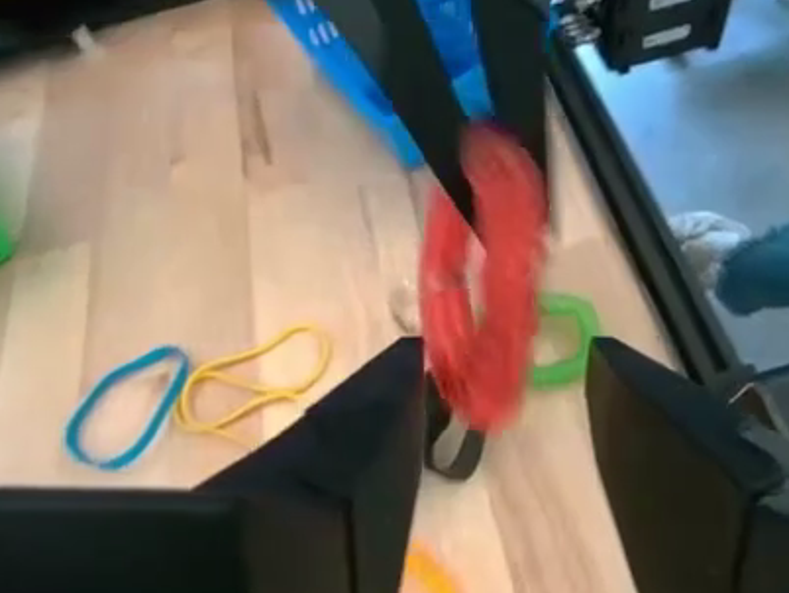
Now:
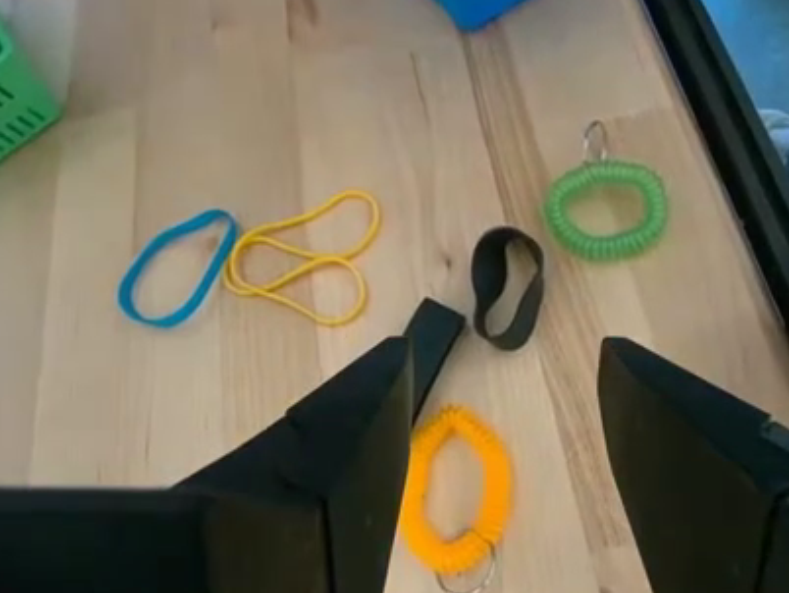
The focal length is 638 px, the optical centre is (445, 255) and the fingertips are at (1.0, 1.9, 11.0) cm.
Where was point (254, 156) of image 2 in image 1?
[207, 290]
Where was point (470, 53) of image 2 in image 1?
[413, 188]
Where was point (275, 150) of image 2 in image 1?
[228, 284]
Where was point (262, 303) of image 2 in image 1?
[211, 440]
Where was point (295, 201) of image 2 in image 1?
[247, 334]
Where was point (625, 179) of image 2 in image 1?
[561, 311]
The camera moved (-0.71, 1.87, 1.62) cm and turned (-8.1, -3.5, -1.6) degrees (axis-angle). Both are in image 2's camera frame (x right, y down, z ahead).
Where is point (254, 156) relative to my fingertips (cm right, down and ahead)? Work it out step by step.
In image 1: (207, 290)
Lens distortion: small
Without the rotation = (207, 290) rotated by (8.1, 3.5, 1.6) degrees = (250, 194)
Shift in y = 194 - 156 = 38 px
Pixels from centre = 194 - 255 = -61 px
Depth = (focal length * move down - pixels from centre * move ahead) / shift = (638 * 1.87 - (-61) * 1.62) / 38 = (1193.06 - (-98.82)) / 38 = 1291.88 / 38 = 34.0 cm
Right of the camera = (x - centre x) * depth / focal length = (254 - 445) * 34.0 / 638 = -10.2 cm
Down from the camera = (y - centre y) * depth / focal length = (156 - 255) * 34.0 / 638 = -5.3 cm
Offset = (right, down, depth) - fingertips = (-10.2, -5.3, 34.0) - (1.0, 1.9, 11.0) = (-11.2, -7.2, 23.0) cm
Would the fingertips close on that exact spot? no
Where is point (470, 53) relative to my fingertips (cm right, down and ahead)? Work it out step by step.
In image 1: (413, 188)
Lens distortion: small
Without the rotation = (413, 188) rotated by (8.1, 3.5, 1.6) degrees = (455, 95)
Shift in y = 95 - 53 = 42 px
Pixels from centre = 95 - 255 = -160 px
Depth = (focal length * move down - pixels from centre * move ahead) / shift = (638 * 1.87 - (-160) * 1.62) / 42 = (1193.06 - (-259.2)) / 42 = 1452.26 / 42 = 34.6 cm
Right of the camera = (x - centre x) * depth / focal length = (470 - 445) * 34.6 / 638 = 1.4 cm
Down from the camera = (y - centre y) * depth / focal length = (53 - 255) * 34.6 / 638 = -11.0 cm
Offset = (right, down, depth) - fingertips = (1.4, -11.0, 34.6) - (1.0, 1.9, 11.0) = (0.4, -12.9, 23.6) cm
Would the fingertips close on that exact spot? no
